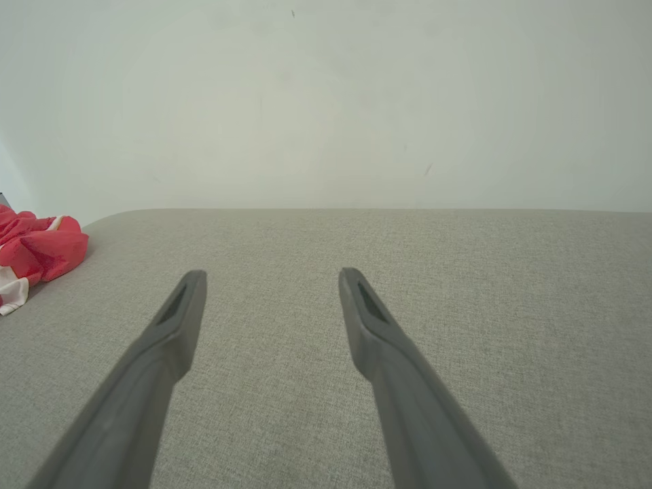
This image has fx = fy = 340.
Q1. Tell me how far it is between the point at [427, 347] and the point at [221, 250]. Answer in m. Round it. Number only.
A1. 0.25

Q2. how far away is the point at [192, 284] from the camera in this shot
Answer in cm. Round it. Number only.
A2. 10

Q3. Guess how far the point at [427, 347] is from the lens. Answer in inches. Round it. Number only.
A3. 9

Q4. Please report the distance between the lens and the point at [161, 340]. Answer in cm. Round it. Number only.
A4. 8

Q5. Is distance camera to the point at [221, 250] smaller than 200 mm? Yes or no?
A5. No

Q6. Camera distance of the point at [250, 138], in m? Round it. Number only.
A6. 0.62

